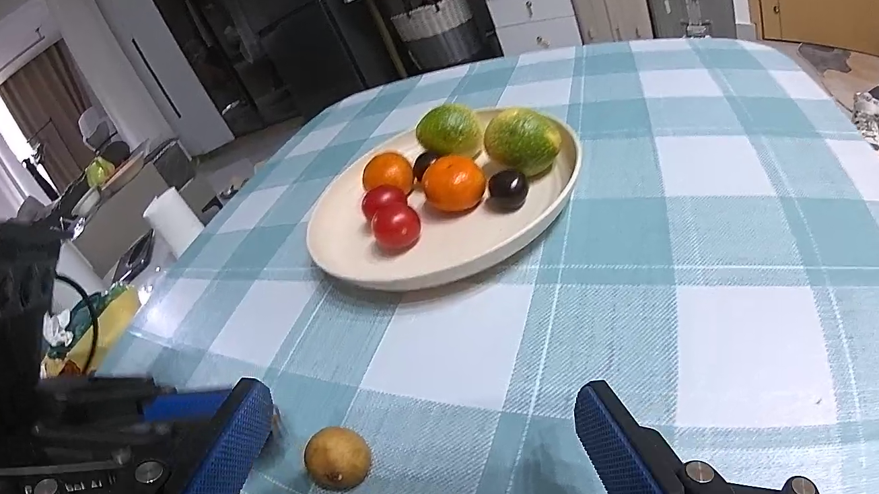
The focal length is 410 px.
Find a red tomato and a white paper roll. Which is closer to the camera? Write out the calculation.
Red tomato: pixel (395, 226), depth: about 26.4 cm
White paper roll: pixel (170, 217), depth: about 60.6 cm
Comparison: 26.4 < 60.6
Answer: red tomato
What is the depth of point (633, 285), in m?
0.19
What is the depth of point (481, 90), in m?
0.46
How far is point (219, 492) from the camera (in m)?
0.08
